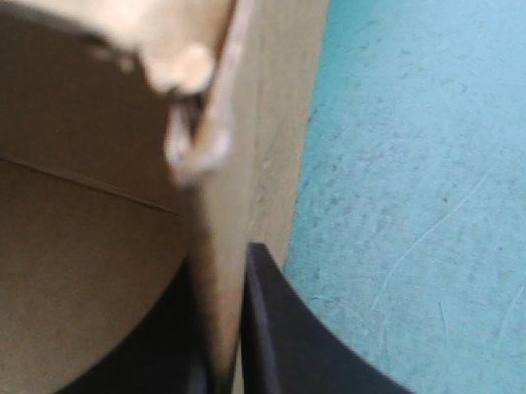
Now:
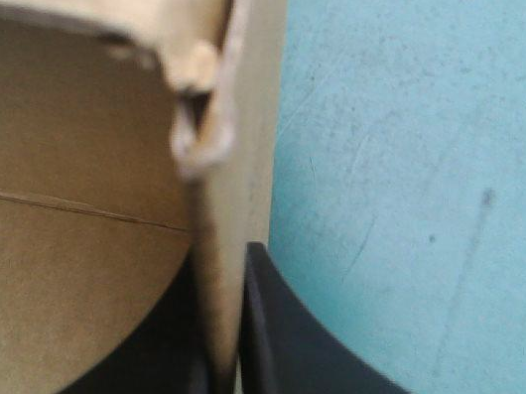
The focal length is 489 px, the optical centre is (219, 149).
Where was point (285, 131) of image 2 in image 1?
[405, 259]
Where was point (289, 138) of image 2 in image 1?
[410, 270]
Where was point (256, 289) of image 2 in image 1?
on the gripper
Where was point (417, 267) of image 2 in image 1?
out of view
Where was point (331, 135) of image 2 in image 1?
[470, 278]
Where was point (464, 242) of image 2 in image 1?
out of view
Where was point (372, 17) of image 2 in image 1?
[524, 145]
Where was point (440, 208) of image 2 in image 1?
out of view
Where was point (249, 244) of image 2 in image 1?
moved
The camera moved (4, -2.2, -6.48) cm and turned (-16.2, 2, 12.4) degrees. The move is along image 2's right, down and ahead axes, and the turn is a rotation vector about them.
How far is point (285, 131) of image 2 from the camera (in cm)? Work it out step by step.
Same point in image 1: (405, 259)
Lens distortion: small
Without the rotation = (405, 259) rotated by (16.2, -2, -12.4) degrees = (388, 80)
Disparity in x = 388 - 285 = 103 px
Pixels from centre = 388 - 219 = 169 px
Depth = (focal length * move right - pixels from centre * move ahead) / disparity = (489 * 4 - 169 * (-6.48)) / 103 = (1956 - (-1095.12)) / 103 = 3051.12 / 103 = 29.6 cm
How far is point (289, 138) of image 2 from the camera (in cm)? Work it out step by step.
Same point in image 1: (410, 270)
Lens distortion: small
Without the rotation = (410, 270) rotated by (16.2, -2, -12.4) degrees = (394, 89)
Disparity in x = 394 - 289 = 105 px
Pixels from centre = 394 - 219 = 175 px
Depth = (focal length * move right - pixels from centre * move ahead) / disparity = (489 * 4 - 175 * (-6.48)) / 105 = (1956 - (-1134)) / 105 = 3090 / 105 = 29.4 cm
